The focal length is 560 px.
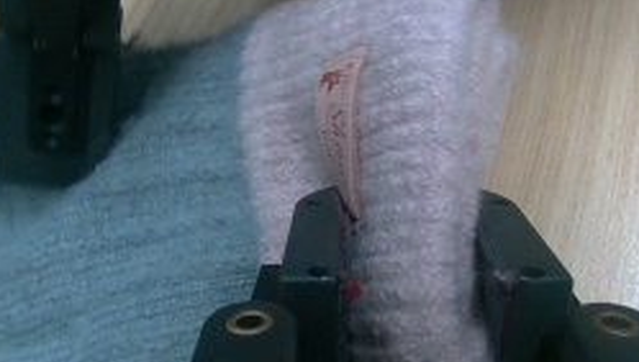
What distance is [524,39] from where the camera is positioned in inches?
5.73

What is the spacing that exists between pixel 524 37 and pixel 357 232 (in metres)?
0.08

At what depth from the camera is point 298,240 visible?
0.280 feet

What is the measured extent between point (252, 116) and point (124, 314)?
52 millimetres

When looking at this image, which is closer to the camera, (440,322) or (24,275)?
(440,322)

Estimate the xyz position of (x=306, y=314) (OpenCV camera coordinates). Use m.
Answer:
(-0.002, 0.018, 0.074)

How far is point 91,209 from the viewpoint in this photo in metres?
0.13

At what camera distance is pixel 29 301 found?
128 millimetres

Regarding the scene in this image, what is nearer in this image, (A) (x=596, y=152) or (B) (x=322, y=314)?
(B) (x=322, y=314)

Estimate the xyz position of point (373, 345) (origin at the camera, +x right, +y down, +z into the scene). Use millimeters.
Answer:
(8, 26, 85)

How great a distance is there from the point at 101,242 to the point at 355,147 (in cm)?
6.5

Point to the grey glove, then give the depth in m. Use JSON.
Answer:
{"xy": [114, 232], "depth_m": 0.128}

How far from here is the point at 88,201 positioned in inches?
5.35

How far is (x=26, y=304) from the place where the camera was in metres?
0.13

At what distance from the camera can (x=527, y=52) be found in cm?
14.3

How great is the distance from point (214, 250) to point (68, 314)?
0.04m

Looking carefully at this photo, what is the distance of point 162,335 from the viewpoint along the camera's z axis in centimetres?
10.7

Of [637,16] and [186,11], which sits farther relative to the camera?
[186,11]
